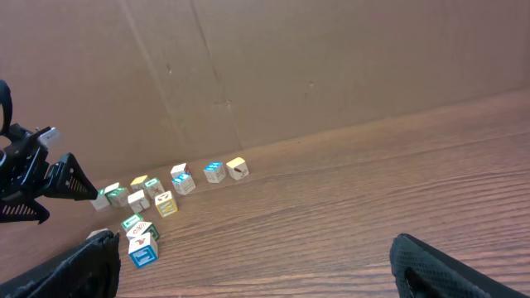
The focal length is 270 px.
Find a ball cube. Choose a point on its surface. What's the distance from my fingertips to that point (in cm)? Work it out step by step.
Where the fingertips would meet: at (262, 246), depth ≈ 9.5 cm
Ball cube: at (214, 170), depth ≈ 52.7 cm
Forward = object depth - fingertip depth = 52.7 - 9.5 = 43.2 cm
Right of the fingertips ≈ -9.5 cm
Down from the fingertips ≈ 0.9 cm
Distance = √(forward² + right² + down²) = √(43.2² + (-9.5)² + 0.9²) = 44.2 cm
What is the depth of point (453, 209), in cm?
31.6
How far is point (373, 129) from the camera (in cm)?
56.0
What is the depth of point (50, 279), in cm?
6.4
